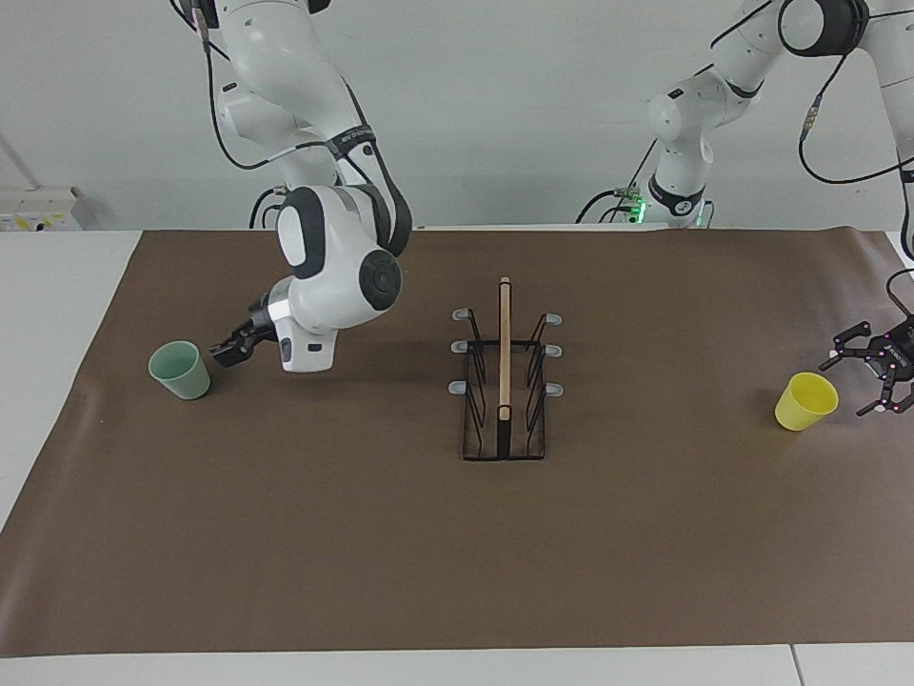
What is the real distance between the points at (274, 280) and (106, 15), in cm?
91.9
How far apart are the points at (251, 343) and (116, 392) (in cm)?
36.8
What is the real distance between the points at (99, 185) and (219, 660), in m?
1.681
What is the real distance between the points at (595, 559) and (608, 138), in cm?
136.9
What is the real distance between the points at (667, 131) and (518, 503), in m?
0.749
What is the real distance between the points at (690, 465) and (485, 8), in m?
1.228
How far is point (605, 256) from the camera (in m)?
1.208
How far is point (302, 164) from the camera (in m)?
1.200
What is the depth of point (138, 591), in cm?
81.6
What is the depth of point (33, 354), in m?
1.037
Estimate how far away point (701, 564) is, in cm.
85.1
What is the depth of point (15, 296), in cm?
111.1
